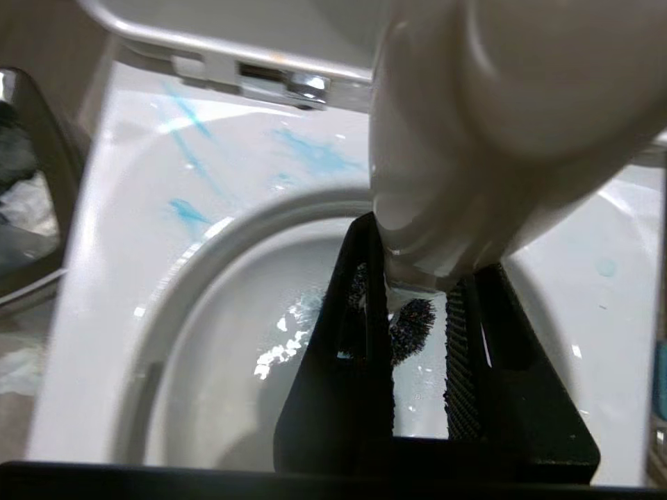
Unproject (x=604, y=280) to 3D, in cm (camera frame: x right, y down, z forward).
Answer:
(18.6, 2.1, 29.2)

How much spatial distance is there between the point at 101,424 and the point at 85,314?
0.063 meters

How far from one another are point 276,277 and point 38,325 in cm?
30.6

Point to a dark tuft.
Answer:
(413, 322)

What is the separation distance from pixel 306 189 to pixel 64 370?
0.573 ft

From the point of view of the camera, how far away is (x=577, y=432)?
2.69 inches

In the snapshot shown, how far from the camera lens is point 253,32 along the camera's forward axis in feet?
0.839

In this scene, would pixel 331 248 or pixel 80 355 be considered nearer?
pixel 80 355

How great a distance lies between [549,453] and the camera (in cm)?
6.5

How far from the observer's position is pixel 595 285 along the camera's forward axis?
291 mm

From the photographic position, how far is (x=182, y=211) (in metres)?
0.288

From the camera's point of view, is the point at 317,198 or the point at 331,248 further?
the point at 331,248

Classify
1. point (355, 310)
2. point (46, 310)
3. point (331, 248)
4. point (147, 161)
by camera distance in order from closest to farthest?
point (355, 310), point (147, 161), point (331, 248), point (46, 310)

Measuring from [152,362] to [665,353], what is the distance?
1.914ft

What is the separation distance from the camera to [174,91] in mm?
305

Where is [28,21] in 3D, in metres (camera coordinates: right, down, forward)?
(-0.401, -0.302, 0.620)

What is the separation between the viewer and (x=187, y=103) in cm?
30.3

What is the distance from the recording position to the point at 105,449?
0.256 meters
